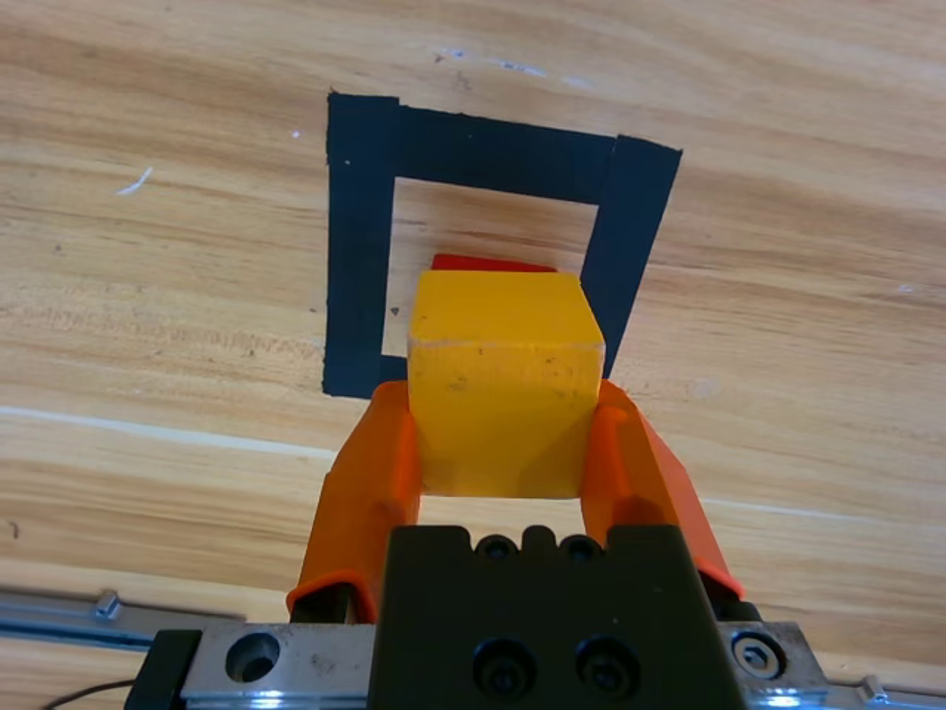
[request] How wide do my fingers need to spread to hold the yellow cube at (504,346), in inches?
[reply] 1.6
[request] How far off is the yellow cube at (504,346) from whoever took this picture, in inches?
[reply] 4.8
